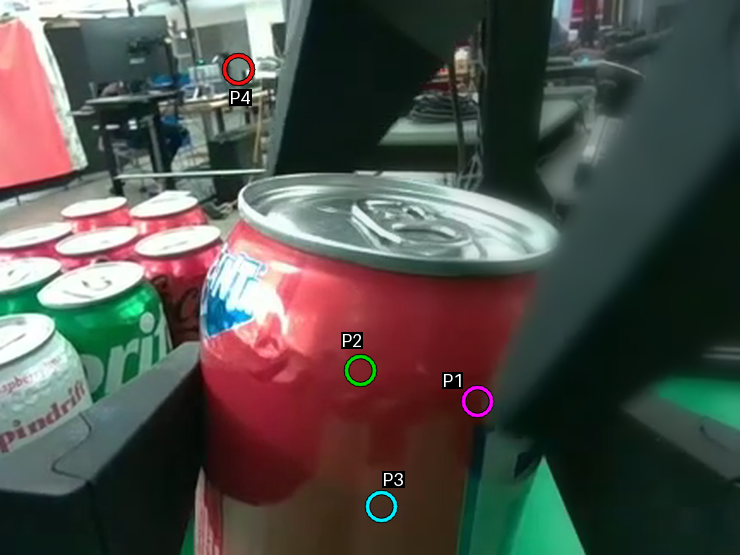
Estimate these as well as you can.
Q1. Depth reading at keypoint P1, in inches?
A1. 3.0

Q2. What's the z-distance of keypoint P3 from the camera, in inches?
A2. 3.1

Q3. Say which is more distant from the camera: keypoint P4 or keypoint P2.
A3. keypoint P4

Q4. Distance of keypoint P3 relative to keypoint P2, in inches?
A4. 0.8

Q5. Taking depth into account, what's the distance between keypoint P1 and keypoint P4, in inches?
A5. 210.0

